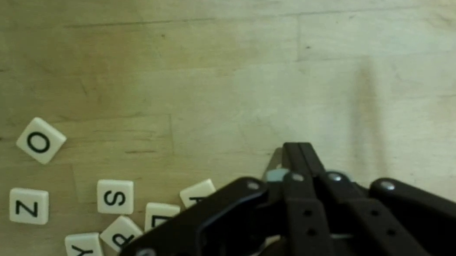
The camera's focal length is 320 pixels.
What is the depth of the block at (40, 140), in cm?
15.6
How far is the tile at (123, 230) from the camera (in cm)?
18.8
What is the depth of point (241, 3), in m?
0.158
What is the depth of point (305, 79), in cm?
16.7
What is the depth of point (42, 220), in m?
0.176
